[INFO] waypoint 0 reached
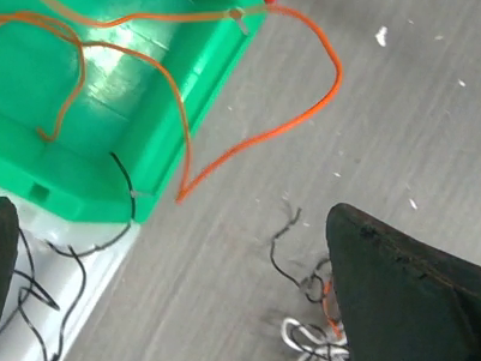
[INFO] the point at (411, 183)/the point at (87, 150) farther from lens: the point at (411, 183)
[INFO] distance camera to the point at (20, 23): 23.5 cm
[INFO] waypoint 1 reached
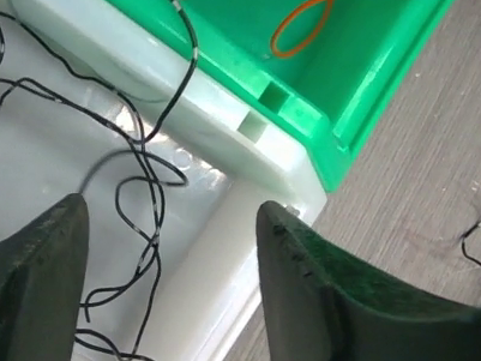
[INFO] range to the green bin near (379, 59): 19.2 cm
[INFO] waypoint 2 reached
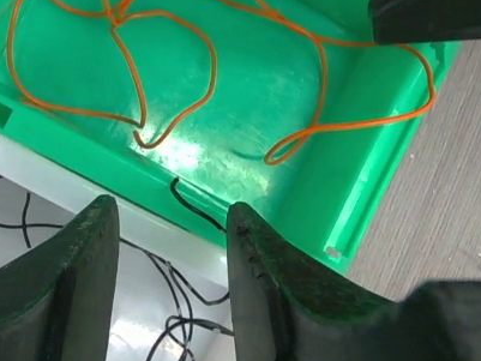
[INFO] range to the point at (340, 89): 24.6 cm
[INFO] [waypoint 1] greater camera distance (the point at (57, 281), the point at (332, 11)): the point at (332, 11)
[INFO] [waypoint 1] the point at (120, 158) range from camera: 20.6 cm
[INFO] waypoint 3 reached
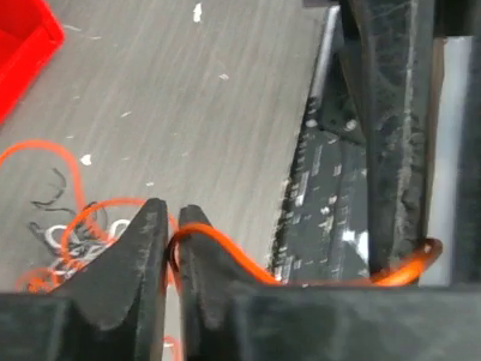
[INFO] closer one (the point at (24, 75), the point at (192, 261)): the point at (192, 261)
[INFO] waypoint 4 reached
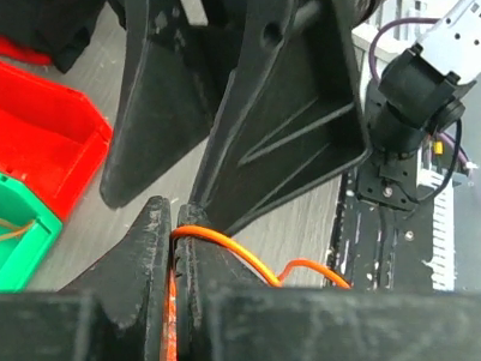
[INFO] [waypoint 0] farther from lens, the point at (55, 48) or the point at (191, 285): the point at (191, 285)
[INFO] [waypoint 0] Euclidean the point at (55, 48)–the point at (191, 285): 15.3 cm
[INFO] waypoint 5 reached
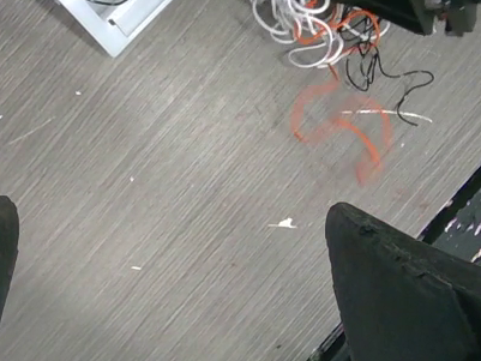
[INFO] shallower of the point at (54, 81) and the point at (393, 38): the point at (54, 81)
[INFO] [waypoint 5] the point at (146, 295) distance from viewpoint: 40.1 cm
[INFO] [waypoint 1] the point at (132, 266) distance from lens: 21.3 cm
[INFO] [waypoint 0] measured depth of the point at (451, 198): 34.7 cm
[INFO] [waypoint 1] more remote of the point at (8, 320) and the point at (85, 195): the point at (85, 195)
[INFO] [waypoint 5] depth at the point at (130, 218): 38.2 cm
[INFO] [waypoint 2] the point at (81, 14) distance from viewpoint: 21.3 cm
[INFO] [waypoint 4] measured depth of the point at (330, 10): 17.4 cm
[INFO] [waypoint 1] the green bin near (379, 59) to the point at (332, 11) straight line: 4.8 cm
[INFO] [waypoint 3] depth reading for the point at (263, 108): 57.0 cm
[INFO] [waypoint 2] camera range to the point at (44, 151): 14.7 cm
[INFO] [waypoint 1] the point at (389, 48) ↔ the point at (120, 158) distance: 11.0 cm
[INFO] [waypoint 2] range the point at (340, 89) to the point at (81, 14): 12.2 cm
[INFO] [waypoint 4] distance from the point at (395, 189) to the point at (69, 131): 38.8 cm
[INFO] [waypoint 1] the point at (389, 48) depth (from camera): 19.2 cm
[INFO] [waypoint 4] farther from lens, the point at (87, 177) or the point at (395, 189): the point at (395, 189)
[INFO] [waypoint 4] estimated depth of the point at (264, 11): 16.9 cm
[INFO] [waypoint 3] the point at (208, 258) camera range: 9.8 cm
